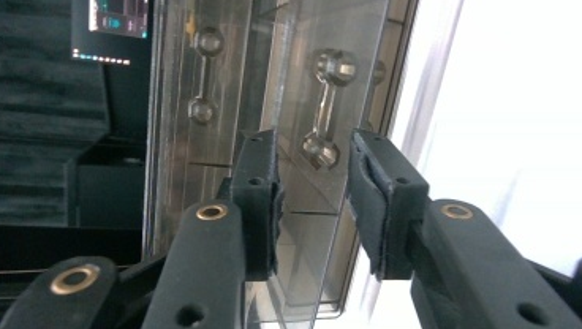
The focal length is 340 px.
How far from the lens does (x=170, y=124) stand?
0.442 feet

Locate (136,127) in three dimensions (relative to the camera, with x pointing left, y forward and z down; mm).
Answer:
(706, 1568, -170)

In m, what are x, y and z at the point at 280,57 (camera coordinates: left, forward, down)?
(0.004, 0.128, -0.039)

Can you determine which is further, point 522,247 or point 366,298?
point 366,298

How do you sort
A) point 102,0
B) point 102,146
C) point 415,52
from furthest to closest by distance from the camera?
point 102,146 > point 102,0 > point 415,52

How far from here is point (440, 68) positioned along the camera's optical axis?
133 millimetres

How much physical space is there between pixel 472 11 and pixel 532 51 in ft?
0.102

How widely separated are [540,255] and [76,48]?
154.0 centimetres

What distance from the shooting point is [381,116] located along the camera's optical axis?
15.8 cm

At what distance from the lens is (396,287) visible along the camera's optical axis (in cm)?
14.7

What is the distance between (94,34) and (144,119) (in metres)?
0.404

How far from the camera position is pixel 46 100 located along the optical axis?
62.55 inches

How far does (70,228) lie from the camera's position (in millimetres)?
1017

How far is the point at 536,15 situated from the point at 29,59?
194.3 cm

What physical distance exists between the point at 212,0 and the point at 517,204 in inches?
4.51

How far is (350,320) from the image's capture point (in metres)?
0.181

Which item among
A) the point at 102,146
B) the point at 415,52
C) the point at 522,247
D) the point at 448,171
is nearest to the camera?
the point at 522,247

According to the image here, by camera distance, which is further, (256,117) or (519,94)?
(256,117)

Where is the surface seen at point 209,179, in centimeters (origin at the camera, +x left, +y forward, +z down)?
(3.3, 14.1, 0.6)

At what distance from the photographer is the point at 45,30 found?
151.5 centimetres

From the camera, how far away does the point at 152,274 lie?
69 mm

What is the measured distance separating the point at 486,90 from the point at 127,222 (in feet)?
4.473

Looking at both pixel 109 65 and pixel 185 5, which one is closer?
pixel 185 5
